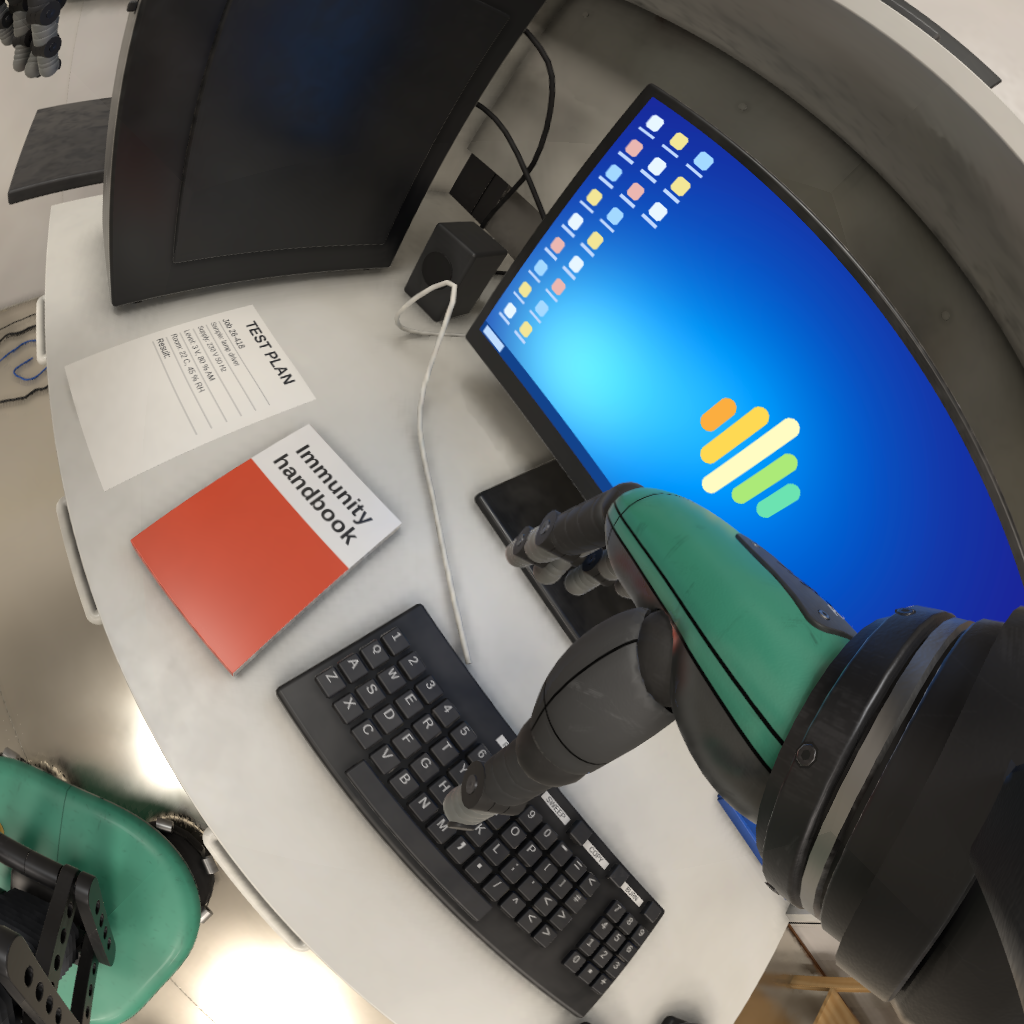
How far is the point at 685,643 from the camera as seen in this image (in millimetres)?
84

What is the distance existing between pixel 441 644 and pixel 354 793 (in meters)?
0.130

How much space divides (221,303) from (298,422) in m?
0.179

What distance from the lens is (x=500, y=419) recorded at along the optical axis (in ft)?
1.708

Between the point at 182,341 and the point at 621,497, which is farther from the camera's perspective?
the point at 182,341

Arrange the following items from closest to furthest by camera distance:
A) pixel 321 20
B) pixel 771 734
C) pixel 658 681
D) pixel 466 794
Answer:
pixel 771 734 < pixel 658 681 < pixel 466 794 < pixel 321 20

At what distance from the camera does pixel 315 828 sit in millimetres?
243

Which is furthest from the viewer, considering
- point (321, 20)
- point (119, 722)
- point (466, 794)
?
point (119, 722)

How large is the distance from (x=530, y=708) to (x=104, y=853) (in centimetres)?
80.2

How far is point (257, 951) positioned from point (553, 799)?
98.7 centimetres

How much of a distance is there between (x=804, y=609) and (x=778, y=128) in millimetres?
645

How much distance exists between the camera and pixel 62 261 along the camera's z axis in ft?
0.982

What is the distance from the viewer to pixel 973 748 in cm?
2.9

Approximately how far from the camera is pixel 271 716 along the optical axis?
0.875 ft

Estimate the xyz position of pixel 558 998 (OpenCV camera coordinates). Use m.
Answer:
(0.036, 0.380, 0.227)

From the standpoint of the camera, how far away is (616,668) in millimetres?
93

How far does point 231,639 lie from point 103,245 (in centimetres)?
49.2

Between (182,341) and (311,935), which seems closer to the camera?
(311,935)

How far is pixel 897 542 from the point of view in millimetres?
246

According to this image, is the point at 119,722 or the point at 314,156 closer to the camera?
the point at 314,156

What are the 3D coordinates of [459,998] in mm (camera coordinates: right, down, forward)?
(-38, 354, 211)

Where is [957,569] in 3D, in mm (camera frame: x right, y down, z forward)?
(301, 39, 217)

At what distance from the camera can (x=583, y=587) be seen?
22.3 centimetres
